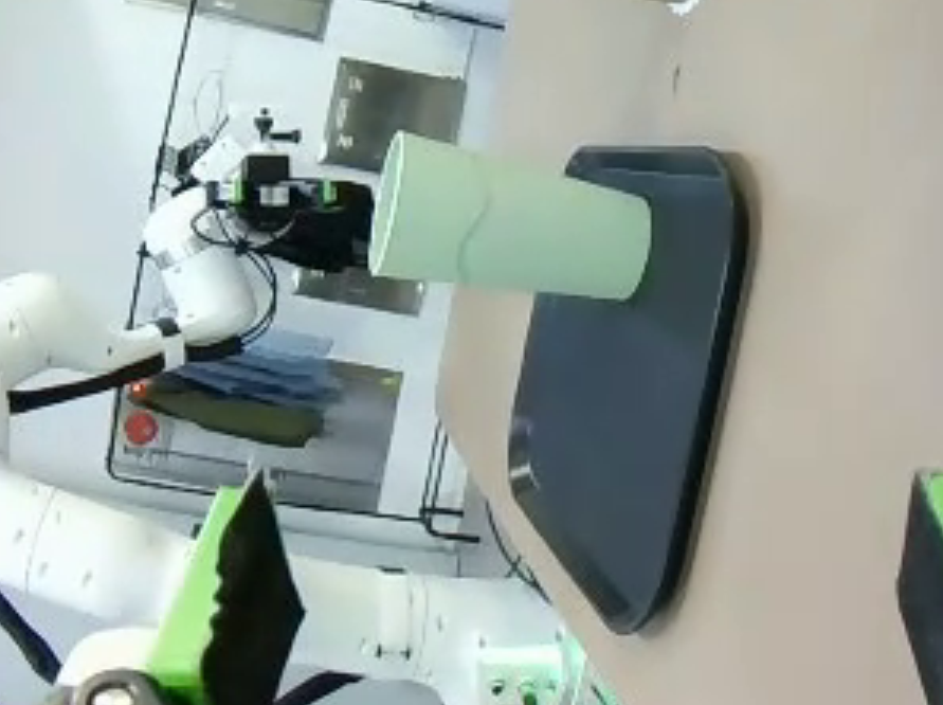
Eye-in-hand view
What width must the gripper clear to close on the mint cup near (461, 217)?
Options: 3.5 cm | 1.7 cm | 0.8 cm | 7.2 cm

7.2 cm

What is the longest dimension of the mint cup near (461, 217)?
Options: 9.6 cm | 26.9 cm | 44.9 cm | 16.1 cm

16.1 cm

